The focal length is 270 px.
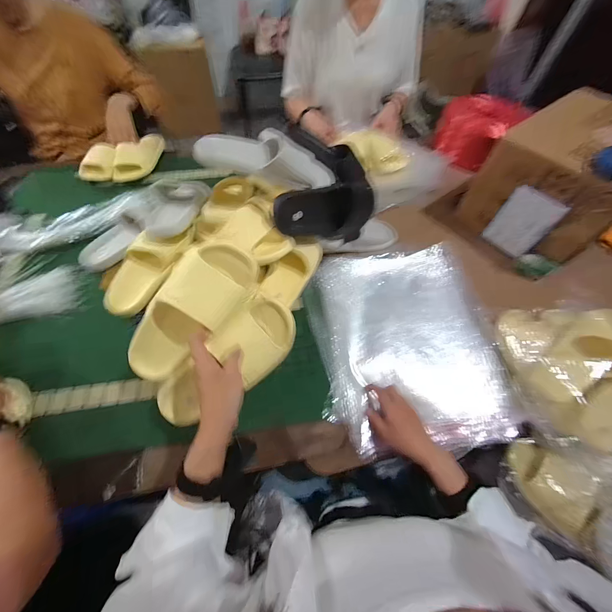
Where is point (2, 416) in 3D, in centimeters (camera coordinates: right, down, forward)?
(-48.7, 17.8, 43.9)

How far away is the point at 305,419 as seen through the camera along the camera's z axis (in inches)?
22.39

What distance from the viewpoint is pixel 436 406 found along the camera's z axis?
1.694 ft

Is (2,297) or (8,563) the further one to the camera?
(2,297)

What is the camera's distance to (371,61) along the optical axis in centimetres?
85.1

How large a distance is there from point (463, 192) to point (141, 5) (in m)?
2.08

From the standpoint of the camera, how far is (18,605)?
315 millimetres

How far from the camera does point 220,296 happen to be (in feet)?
1.23

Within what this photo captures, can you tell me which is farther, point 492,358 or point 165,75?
point 165,75

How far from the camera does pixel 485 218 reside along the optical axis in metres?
0.70

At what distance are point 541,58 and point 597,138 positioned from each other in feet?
6.82

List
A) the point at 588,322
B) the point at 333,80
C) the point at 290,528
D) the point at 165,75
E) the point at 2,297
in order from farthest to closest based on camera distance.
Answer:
the point at 165,75 → the point at 333,80 → the point at 2,297 → the point at 588,322 → the point at 290,528

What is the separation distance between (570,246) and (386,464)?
0.59 meters

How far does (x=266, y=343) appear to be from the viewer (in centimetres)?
40.8

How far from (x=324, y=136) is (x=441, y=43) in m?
1.14

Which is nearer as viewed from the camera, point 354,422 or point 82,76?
point 354,422

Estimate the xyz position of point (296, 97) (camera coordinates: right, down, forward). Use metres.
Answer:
(-0.034, -0.722, 0.947)

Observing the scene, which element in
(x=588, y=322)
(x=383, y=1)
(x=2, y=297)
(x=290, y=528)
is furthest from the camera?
(x=383, y=1)

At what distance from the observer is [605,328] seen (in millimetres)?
495

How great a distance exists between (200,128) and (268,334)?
208.3cm

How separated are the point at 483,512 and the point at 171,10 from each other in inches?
92.96

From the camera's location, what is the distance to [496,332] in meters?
0.57

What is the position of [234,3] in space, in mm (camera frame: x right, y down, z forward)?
(-416, -1759, 1589)
